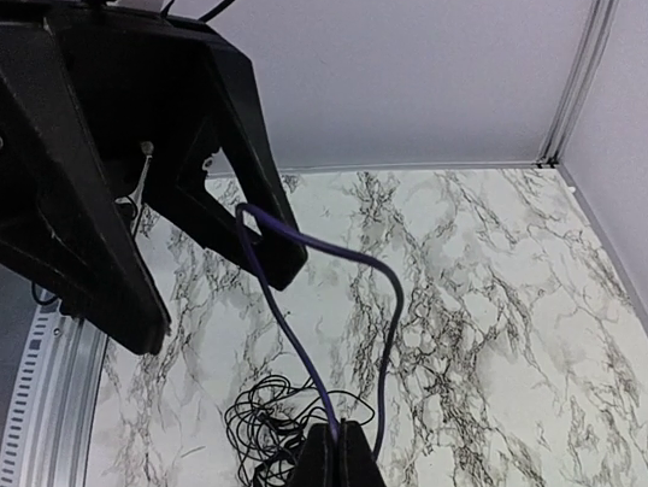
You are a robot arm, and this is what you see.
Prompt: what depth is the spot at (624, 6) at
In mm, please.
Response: 443

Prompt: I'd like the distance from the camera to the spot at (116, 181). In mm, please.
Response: 138

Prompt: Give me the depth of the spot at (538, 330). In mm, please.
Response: 459

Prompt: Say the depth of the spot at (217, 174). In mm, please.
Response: 651

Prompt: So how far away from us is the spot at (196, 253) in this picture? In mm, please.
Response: 543

